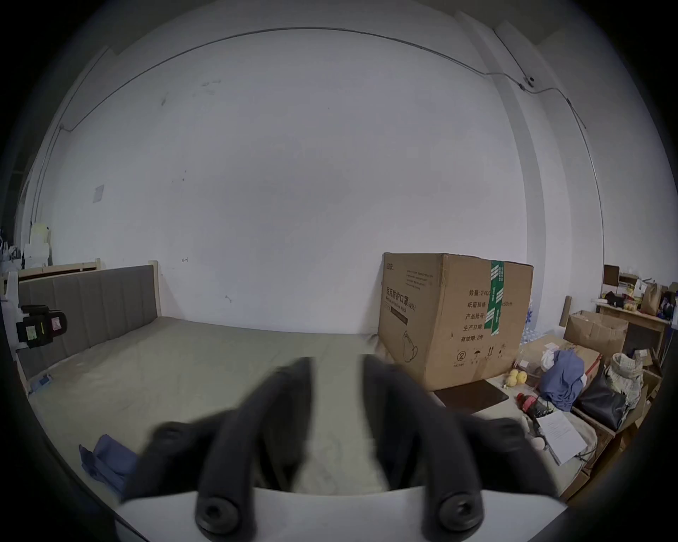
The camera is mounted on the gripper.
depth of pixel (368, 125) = 1080 mm
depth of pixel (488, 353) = 606 mm
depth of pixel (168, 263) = 1017 mm
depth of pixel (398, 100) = 1076 mm
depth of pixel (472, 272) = 570 mm
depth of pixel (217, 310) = 1084 mm
